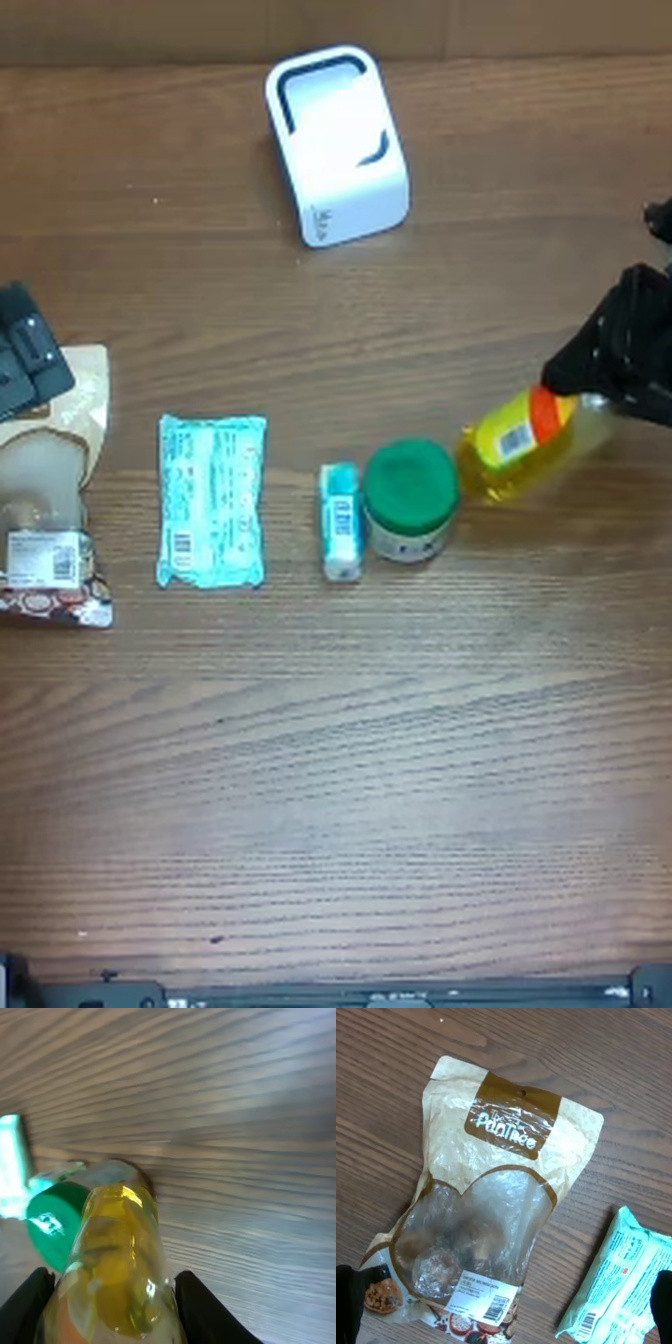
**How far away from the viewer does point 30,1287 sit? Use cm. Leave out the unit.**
7.4

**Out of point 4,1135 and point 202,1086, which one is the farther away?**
point 4,1135

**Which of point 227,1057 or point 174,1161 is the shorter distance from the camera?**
point 227,1057

